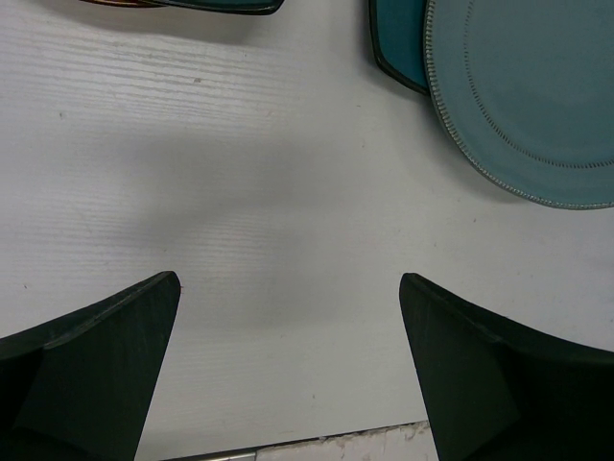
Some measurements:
- State the distance between the gripper fingertips and the glossy blue-teal round plate at x=521, y=69. Tell me briefly.
- My estimate: 22.5 cm.
- Figure out the distance from the fingertips to the dark teal plate at x=397, y=19. Tell me briefly.
- Roughly 16.9 cm.
